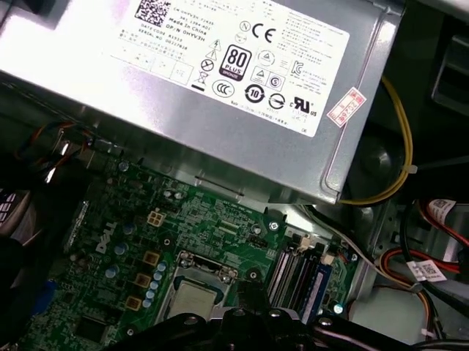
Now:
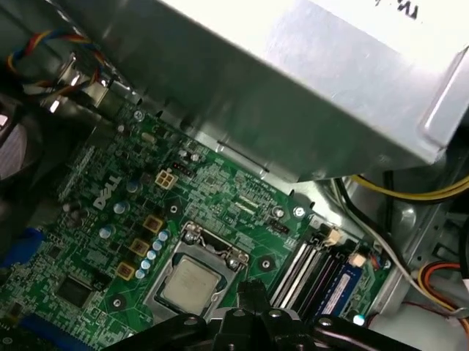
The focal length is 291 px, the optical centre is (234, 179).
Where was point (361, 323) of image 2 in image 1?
[340, 310]
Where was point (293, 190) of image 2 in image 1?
[267, 207]
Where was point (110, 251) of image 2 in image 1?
[117, 288]
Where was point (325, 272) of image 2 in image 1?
[304, 273]
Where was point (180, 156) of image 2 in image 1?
[165, 197]
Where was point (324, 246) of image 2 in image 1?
[298, 252]
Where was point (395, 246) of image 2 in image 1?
[358, 241]
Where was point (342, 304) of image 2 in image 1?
[320, 298]
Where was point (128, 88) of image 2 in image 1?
[110, 143]
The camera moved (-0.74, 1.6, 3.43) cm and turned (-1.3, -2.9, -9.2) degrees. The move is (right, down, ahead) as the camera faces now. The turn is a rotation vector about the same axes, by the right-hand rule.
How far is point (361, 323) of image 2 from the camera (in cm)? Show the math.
In image 1: (340, 310)
Lens distortion: small
With the camera's turn undone = (340, 310) rotated by (1.3, 2.9, 9.2) degrees = (334, 321)
Disparity in x = 334 - 361 = -27 px
Pixels from centre = 334 - 234 = 100 px
Depth = (focal length · move right - pixels from centre · move ahead) / disparity = (291 · (-0.74) - 100 · 3.43) / (-27) = (-215.34 - 343) / (-27) = -558.34 / (-27) = 20.7 cm
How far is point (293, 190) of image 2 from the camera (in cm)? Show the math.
In image 1: (267, 207)
Lens distortion: small
With the camera's turn undone = (267, 207) rotated by (1.3, 2.9, 9.2) degrees = (277, 207)
Disparity in y = 207 - 190 = 17 px
Pixels from centre = 207 - 179 = 28 px
Depth = (focal length · move down - pixels from centre · move ahead) / disparity = (291 · 1.6 - 28 · 3.43) / 17 = (465.6 - 96.04) / 17 = 369.56 / 17 = 21.7 cm
